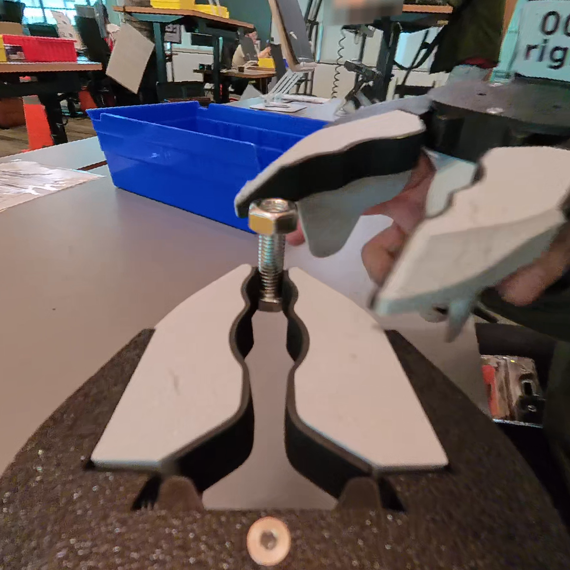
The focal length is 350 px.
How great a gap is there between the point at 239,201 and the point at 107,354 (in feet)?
0.567

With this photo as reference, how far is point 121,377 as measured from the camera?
7.8 centimetres

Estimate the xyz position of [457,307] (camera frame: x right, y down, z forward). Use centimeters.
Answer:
(5.4, 0.7, 11.4)

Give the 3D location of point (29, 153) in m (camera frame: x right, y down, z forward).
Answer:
(-0.475, -0.242, 0.644)

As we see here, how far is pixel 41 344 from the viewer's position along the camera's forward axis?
241 millimetres

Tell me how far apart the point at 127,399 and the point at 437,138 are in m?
0.159

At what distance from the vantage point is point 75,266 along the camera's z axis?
331 mm

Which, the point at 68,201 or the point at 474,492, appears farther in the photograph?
the point at 68,201

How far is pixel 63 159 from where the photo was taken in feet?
2.059

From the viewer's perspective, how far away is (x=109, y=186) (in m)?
0.527

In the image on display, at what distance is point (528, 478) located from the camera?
0.200 ft

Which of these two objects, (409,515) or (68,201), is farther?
(68,201)

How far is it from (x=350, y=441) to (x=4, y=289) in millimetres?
341

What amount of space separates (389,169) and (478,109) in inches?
1.55

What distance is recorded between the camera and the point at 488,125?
0.145 meters

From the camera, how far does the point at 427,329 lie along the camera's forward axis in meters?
0.291

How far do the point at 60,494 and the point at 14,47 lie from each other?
249.5cm

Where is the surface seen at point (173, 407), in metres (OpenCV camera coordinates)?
(-0.023, 0.026, 0.071)

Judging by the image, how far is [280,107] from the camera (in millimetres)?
1319

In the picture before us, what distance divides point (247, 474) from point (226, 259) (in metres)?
0.231
